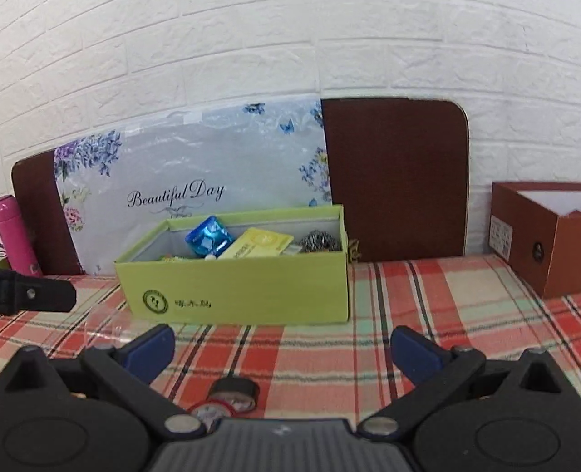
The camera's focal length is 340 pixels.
1. What is the distance between the camera and point <505, 11>? (Unit: inches) Just the number.
14
2. What is the distance between the camera and point <284, 181>? (Unit: inches) Just the number.
19
3. What is the distance between the camera and point <263, 206>? (Unit: inches) Just the number.
19
4. What is the distance between the camera and point <187, 119>? (Unit: inches) Just the number.
18
